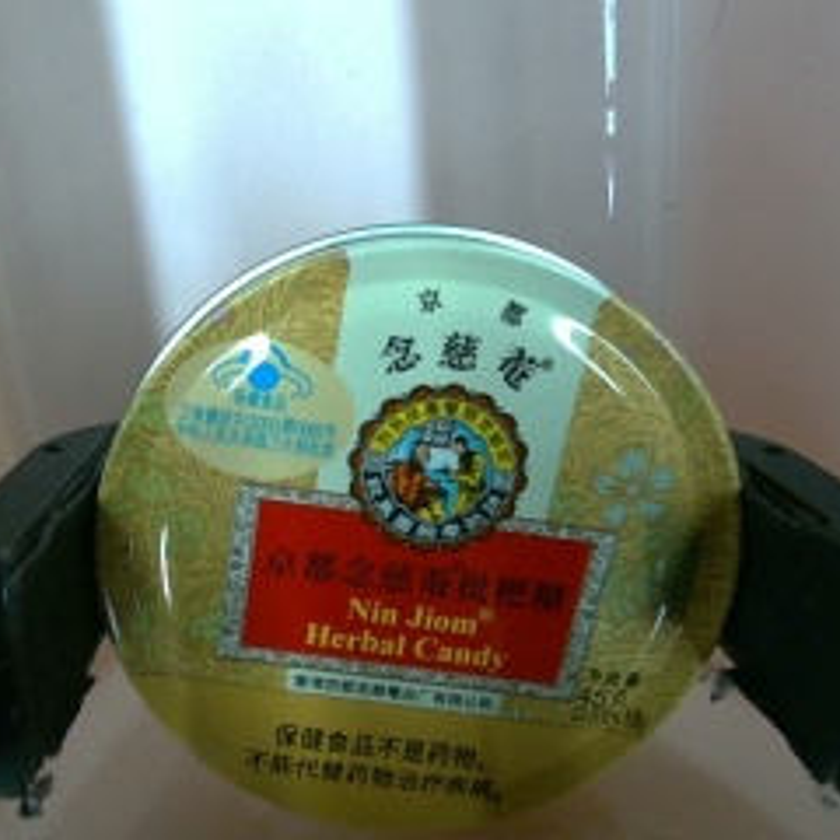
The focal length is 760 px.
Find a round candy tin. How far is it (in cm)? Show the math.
Pixel: (418, 533)
Edges: (99, 528), (736, 528)
Size in the image = 736 − 99 = 637 px
Actual size ≈ 6.0 cm
Distance = focal length × actual size ÷ size in the image = 760 × 6.0 ÷ 637 = 7.2 cm
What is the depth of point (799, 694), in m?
0.07
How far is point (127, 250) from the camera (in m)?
0.15
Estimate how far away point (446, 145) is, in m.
0.15
